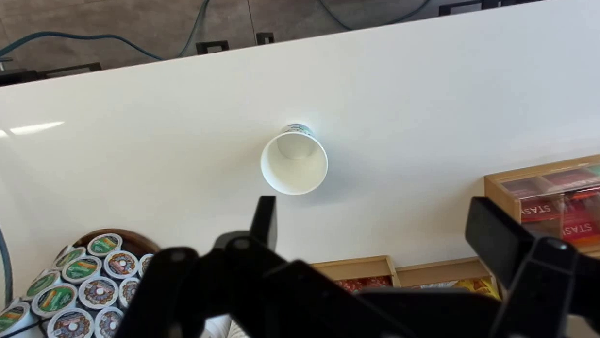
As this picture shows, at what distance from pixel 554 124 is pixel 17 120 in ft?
2.794

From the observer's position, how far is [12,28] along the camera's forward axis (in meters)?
1.396

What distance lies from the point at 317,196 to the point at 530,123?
35.7 centimetres

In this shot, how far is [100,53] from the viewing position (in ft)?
4.609

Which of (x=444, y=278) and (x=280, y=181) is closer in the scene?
(x=280, y=181)

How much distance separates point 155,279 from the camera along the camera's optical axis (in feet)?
0.318

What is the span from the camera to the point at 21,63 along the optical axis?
1424 millimetres

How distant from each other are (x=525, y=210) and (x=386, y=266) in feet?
0.787

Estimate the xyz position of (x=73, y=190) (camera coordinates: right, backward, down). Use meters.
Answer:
(-0.391, -0.619, 0.037)

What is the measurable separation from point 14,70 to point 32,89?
961 mm

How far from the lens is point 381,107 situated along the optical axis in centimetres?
55.3

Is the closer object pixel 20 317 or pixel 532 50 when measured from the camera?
pixel 20 317

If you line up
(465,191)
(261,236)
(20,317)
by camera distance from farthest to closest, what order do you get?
1. (465,191)
2. (20,317)
3. (261,236)

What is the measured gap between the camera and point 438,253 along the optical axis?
2.137 ft

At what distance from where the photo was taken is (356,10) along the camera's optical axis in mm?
1323

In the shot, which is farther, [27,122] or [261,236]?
[27,122]

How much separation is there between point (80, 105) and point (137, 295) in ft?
1.897

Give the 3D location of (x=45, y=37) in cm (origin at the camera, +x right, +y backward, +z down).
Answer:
(-98.1, -139.3, -50.7)

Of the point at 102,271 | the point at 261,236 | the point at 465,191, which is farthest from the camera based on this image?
the point at 465,191

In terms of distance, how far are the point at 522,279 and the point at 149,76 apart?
0.564m

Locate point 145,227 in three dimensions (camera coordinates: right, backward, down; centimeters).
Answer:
(-27.6, -64.2, 10.6)

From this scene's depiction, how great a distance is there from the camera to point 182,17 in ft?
4.457

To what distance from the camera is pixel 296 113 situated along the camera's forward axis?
560mm
